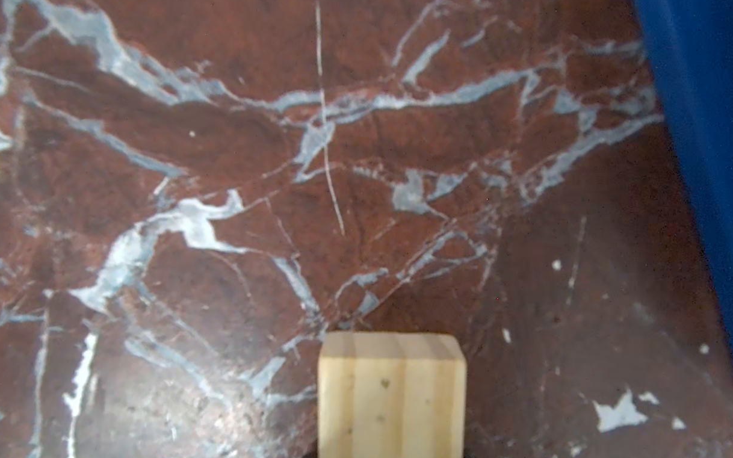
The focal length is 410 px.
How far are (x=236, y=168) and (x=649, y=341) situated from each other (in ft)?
0.330

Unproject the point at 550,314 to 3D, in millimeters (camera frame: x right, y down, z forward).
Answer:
(42, 18, 91)

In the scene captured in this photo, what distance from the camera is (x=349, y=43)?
8.6 centimetres

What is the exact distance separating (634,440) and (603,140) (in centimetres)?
6.7

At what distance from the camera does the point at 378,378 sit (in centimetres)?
8.0

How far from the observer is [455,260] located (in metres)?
0.090

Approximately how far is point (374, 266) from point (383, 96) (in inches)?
1.36

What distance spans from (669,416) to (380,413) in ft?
0.234

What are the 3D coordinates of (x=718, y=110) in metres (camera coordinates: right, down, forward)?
(0.069, -0.022, 0.077)

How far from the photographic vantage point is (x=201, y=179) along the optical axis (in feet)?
0.295

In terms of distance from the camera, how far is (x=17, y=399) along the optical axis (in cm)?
9.7

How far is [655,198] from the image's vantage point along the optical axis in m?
0.088

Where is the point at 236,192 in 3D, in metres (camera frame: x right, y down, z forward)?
(-0.028, -0.007, 0.090)

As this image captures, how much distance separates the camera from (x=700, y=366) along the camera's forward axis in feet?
0.301

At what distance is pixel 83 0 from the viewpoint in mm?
87

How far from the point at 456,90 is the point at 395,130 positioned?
0.015 metres

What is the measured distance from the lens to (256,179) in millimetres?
90

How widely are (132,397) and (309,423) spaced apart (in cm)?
4.1
